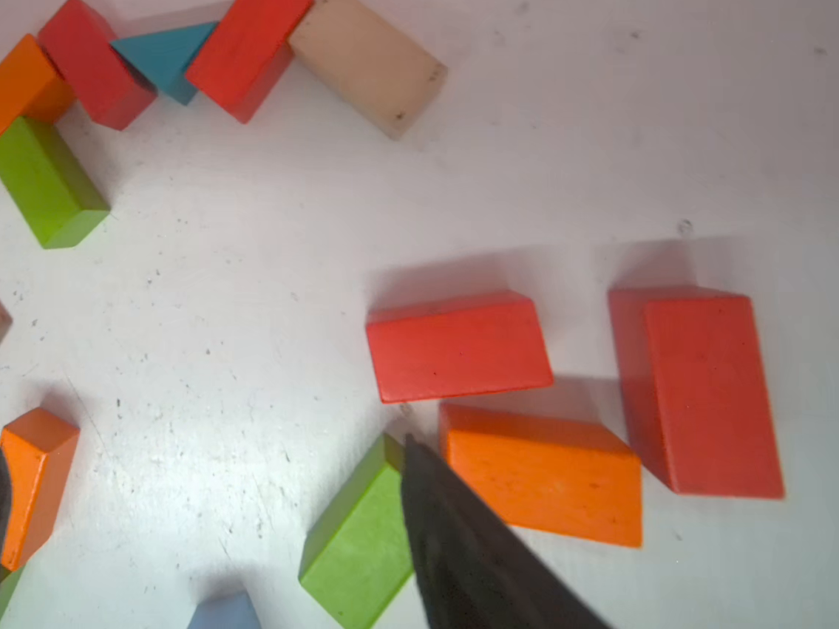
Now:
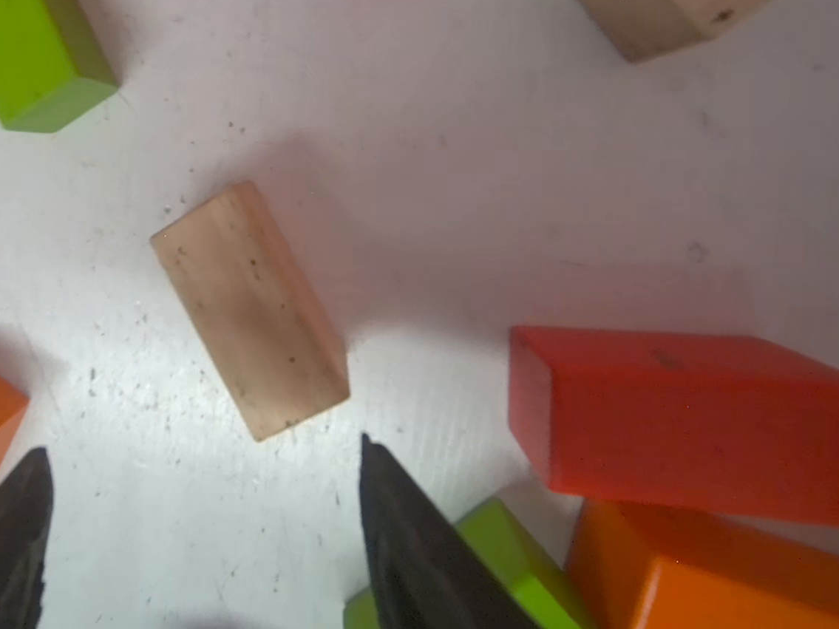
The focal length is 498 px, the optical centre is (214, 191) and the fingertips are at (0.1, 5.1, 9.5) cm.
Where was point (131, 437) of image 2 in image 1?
[149, 443]
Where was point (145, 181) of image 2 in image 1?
[133, 265]
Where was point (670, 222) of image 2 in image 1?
[440, 229]
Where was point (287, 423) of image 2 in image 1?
[248, 409]
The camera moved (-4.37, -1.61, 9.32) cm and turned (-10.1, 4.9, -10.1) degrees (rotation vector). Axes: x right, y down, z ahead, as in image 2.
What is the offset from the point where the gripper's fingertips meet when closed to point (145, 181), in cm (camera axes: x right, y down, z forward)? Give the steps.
Match in image 1: (133, 265)
Lens distortion: small
With the camera's turn undone = (133, 265) rotated by (10.1, -4.9, 10.1) degrees = (85, 158)
Shift in x = 85 - 145 = -60 px
Pixels from centre = 85 - 214 = -129 px
Depth = (focal length * move right - pixels from centre * move ahead) / shift = (498 * (-4.37) - (-129) * 9.32) / (-60) = (-2176.26 - (-1202.28)) / (-60) = -973.98 / (-60) = 16.2 cm
Right of the camera = (x - centre x) * depth / focal length = (145 - 214) * 16.2 / 498 = -2.2 cm
Down from the camera = (y - centre y) * depth / focal length = (181 - 191) * 16.2 / 498 = -0.3 cm
Offset = (right, down, depth) - fingertips = (-2.2, -0.3, 16.2) - (0.1, 5.1, 9.5) = (-2.3, -5.4, 6.7) cm
Between the fingers? no
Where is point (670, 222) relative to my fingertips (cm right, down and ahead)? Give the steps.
Match in image 1: (440, 229)
Lens distortion: small
With the camera's turn undone = (440, 229) rotated by (10.1, -4.9, 10.1) degrees = (388, 176)
Shift in x = 388 - 670 = -282 px
Pixels from centre = 388 - 214 = 174 px
Depth = (focal length * move right - pixels from centre * move ahead) / shift = (498 * (-4.37) - 174 * 9.32) / (-282) = (-2176.26 - 1621.68) / (-282) = -3797.94 / (-282) = 13.5 cm
Right of the camera = (x - centre x) * depth / focal length = (670 - 214) * 13.5 / 498 = 12.4 cm
Down from the camera = (y - centre y) * depth / focal length = (222 - 191) * 13.5 / 498 = 0.8 cm
Offset = (right, down, depth) - fingertips = (12.4, 0.8, 13.5) - (0.1, 5.1, 9.5) = (12.3, -4.3, 4.0) cm
Between the fingers? no
